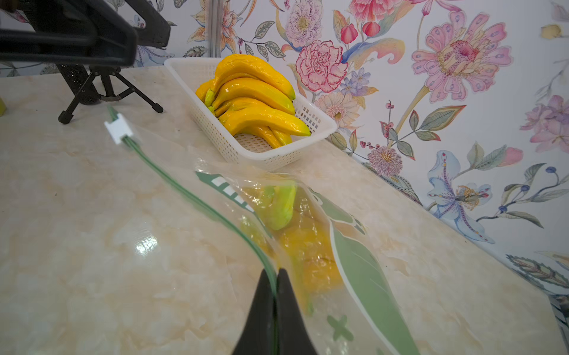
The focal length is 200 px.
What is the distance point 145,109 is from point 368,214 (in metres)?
0.57

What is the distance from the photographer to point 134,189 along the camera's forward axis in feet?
1.09

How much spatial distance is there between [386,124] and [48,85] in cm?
80.2

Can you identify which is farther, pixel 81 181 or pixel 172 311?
pixel 81 181

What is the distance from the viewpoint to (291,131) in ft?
1.27

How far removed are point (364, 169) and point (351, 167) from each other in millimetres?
41

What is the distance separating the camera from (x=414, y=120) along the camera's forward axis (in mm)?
480

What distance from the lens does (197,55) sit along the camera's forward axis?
2.515 feet

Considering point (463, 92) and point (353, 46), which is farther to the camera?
point (353, 46)

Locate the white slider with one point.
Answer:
[119,132]

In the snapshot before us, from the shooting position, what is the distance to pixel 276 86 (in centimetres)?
44.5

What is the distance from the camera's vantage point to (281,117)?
39.4 cm

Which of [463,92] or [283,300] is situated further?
[463,92]

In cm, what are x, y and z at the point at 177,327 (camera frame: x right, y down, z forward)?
(-11.7, 17.2, 23.2)

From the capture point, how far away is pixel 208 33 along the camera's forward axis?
29.20 inches

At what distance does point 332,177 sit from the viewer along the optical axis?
49.1cm

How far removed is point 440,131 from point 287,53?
45.5 cm

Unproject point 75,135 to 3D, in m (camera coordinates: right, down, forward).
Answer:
(-0.383, -0.061, 0.375)
